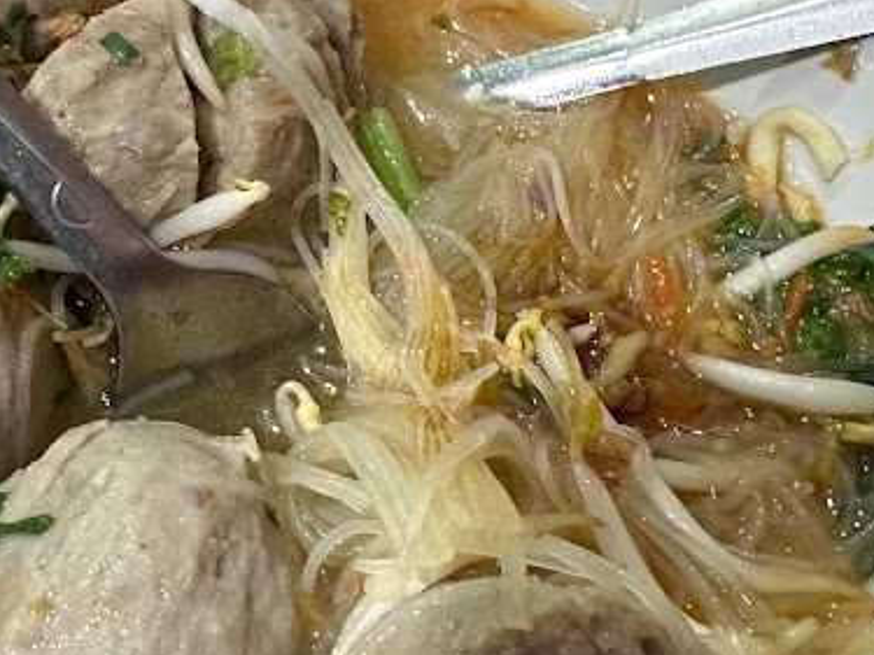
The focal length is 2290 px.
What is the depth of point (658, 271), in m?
0.323
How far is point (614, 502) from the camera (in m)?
0.291
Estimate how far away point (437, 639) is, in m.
0.262
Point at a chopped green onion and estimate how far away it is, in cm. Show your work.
Position in the image: (390, 155)
Edge pixels: (367, 110), (413, 208)
Span in the image = sqrt((413 - 367)**2 + (208 - 110)**2) = 108 px
Real span ~ 1.5 cm
Depth = focal length * real span / span in the image = 2290 * 1.5 / 108 = 31.8 cm
